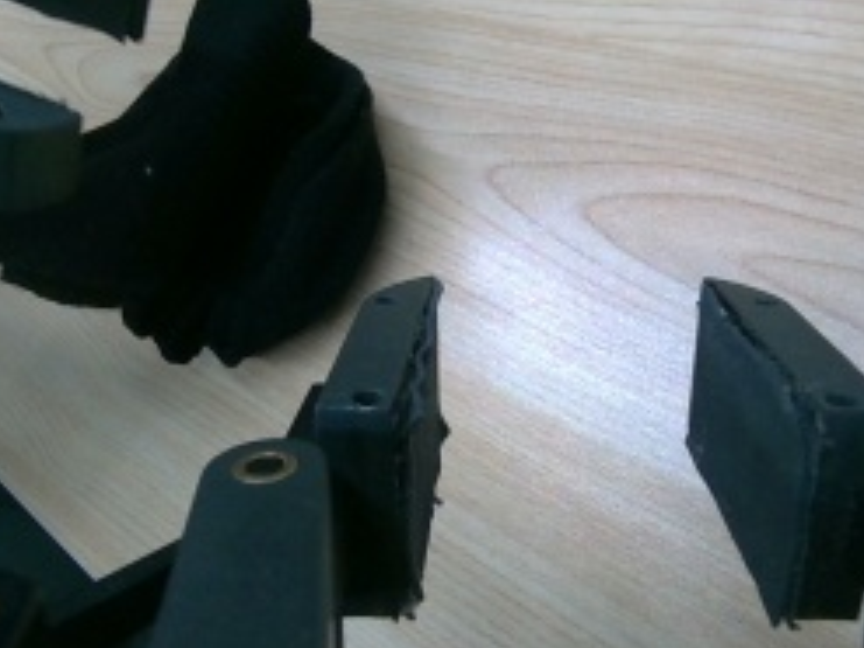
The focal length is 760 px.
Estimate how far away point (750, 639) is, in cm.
12.8
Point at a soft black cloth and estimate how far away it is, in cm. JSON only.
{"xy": [211, 229], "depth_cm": 18.1}
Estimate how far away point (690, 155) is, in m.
0.171
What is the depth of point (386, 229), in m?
0.197
